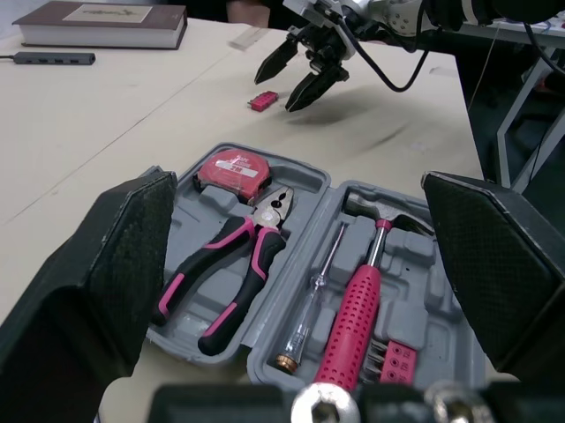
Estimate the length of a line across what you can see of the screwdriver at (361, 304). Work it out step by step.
Actual span ≈ 2.2 cm
Edge pixels: (343, 298), (377, 310)
Span in the image = √((377 − 343)² + (310 − 298)²) = 36 px
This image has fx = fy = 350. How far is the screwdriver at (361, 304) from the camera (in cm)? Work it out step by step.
Distance from the camera = focal length × actual span ÷ span in the image = 350 × 2.2 ÷ 36 = 21.4 cm
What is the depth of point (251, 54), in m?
0.627
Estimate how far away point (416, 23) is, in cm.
37.9
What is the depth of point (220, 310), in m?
0.219
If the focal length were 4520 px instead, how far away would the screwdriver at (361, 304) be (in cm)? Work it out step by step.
Distance from the camera = focal length × actual span ÷ span in the image = 4520 × 2.2 ÷ 36 = 276.2 cm
